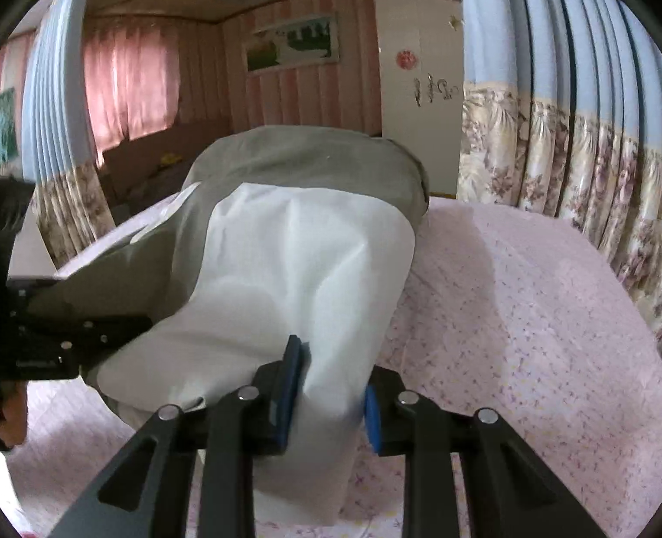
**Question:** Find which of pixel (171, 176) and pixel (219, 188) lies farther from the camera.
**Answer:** It's pixel (171, 176).

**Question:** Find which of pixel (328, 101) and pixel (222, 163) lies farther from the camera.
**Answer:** It's pixel (328, 101).

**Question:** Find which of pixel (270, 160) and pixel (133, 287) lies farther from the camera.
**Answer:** It's pixel (270, 160).

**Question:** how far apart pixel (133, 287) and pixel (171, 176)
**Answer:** Roughly 2.371m in a straight line.

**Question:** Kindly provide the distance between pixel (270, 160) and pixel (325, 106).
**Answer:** roughly 3.220m

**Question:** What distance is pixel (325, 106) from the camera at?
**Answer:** It's about 2.831m away.

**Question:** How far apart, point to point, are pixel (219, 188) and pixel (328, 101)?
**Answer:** 3.246m or so.

